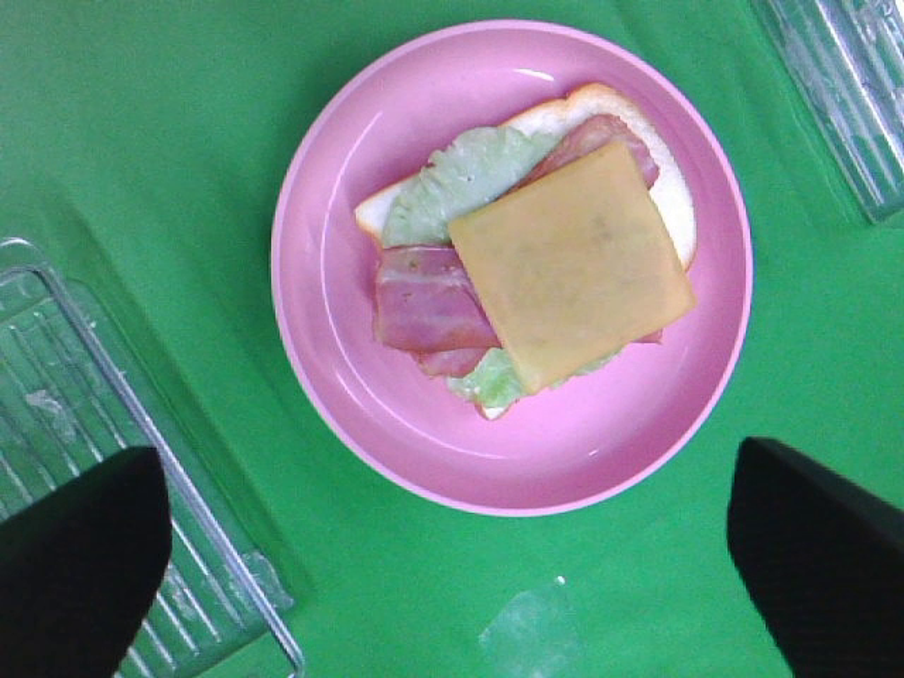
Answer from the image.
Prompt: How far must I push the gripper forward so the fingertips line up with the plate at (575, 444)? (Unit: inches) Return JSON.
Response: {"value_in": 7.0}

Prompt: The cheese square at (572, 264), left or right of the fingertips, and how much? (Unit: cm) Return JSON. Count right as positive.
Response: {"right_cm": 5.5}

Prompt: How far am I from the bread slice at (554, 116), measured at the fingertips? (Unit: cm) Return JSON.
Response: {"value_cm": 21.8}

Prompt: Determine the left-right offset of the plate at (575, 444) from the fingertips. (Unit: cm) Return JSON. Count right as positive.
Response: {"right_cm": 6.1}

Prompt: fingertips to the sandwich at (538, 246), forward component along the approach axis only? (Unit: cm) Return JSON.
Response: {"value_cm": 18.0}

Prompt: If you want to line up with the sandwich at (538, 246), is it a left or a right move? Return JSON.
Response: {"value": "right"}

